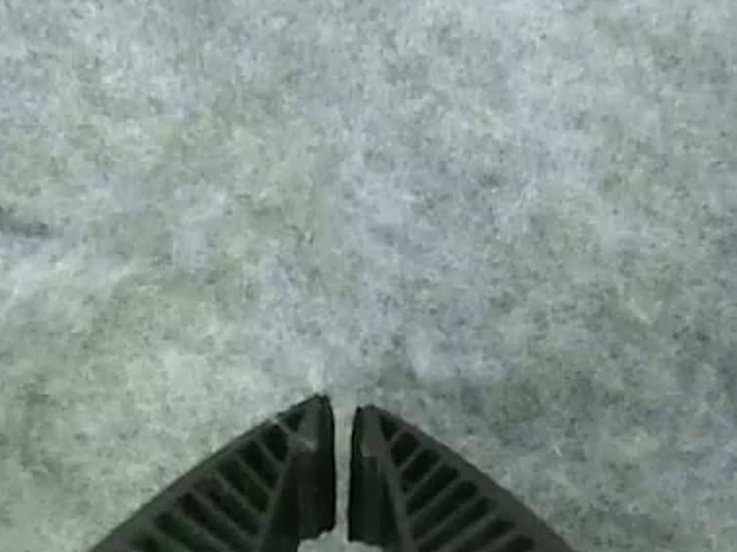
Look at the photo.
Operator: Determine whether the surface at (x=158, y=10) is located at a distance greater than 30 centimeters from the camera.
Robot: No
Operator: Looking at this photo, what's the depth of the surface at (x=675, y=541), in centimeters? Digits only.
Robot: 13.7
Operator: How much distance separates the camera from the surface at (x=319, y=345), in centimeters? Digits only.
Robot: 14.6
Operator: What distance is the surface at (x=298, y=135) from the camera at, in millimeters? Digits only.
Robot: 152
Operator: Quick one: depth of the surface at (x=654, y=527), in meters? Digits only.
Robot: 0.138
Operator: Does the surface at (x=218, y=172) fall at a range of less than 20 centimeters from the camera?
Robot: Yes
